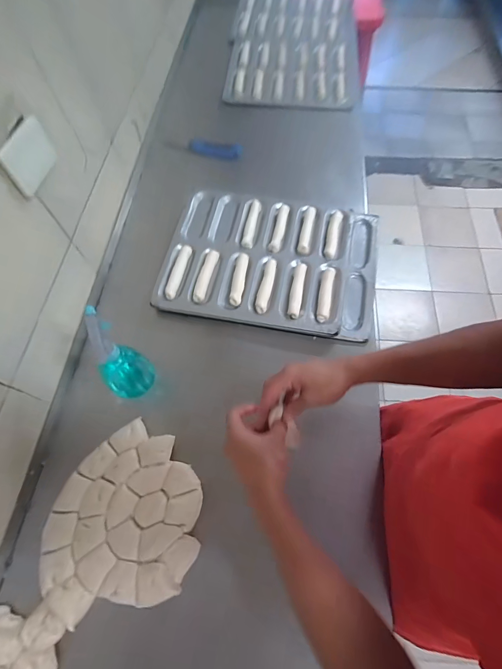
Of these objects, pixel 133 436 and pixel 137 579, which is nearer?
pixel 137 579

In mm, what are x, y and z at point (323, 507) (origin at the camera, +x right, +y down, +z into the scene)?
(121, 283, 533)

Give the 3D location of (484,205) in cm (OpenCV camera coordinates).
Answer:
(137.2, -74.7, 186.6)

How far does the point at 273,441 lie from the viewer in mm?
432

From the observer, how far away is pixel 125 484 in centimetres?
59.2

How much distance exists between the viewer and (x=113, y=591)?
52.3cm

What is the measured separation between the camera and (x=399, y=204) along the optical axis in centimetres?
190.8

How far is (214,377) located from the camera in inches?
26.25

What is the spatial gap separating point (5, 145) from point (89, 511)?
0.575m

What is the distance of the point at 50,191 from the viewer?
2.099 ft

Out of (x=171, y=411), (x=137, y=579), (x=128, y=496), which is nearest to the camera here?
(x=137, y=579)

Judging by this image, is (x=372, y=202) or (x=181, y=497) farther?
(x=372, y=202)

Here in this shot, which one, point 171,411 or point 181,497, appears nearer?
point 181,497

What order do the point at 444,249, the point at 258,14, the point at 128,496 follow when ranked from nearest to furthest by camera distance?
the point at 128,496
the point at 258,14
the point at 444,249

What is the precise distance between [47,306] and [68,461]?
11.47 inches

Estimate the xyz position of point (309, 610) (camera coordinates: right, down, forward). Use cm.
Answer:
(6.1, 27.6, 32.6)

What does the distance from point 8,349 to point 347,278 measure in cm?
64.0

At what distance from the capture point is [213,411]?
25.46 inches

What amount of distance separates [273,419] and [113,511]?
32.5 centimetres

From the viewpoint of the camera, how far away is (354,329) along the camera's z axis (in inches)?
27.82

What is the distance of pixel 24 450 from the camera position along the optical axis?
619mm

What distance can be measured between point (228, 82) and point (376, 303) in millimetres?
1113

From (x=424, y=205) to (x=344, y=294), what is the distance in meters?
1.567
